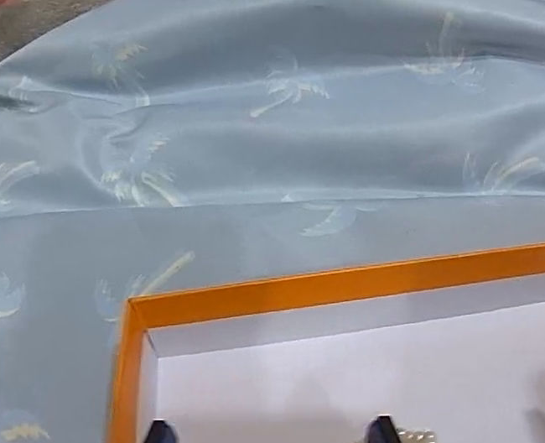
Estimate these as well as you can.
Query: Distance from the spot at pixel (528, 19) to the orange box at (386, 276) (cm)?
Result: 17.7 cm.
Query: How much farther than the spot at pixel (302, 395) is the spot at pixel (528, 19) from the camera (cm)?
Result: 7.5 cm.
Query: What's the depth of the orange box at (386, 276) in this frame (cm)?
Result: 16.5 cm.
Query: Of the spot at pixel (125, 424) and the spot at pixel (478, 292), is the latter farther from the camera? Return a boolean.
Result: True
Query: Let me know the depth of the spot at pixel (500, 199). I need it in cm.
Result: 22.8 cm.
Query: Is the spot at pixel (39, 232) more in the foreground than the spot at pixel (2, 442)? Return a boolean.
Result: False
